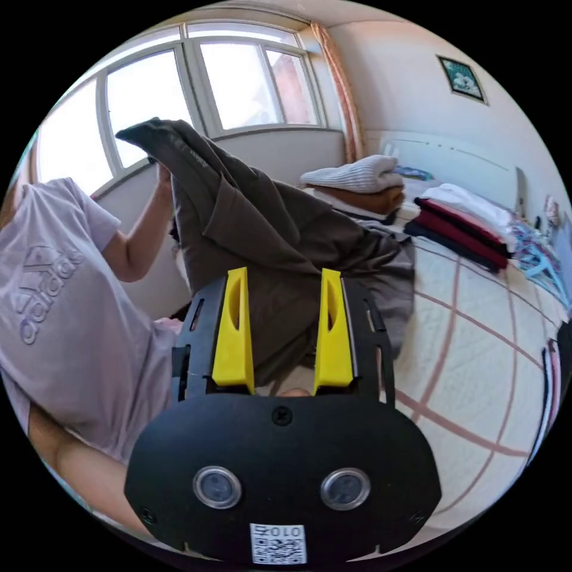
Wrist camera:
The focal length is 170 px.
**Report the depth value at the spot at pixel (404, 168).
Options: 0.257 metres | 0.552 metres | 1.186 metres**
1.186 metres

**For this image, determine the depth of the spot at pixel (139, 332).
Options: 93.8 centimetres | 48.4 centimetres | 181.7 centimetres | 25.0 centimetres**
25.0 centimetres

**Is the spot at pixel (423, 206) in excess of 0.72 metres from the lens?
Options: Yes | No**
No

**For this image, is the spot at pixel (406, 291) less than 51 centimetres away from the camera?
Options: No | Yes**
Yes

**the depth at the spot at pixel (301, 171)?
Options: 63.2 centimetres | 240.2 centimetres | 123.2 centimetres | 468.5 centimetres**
123.2 centimetres

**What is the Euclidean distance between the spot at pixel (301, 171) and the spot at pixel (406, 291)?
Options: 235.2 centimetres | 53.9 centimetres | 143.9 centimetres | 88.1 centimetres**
143.9 centimetres

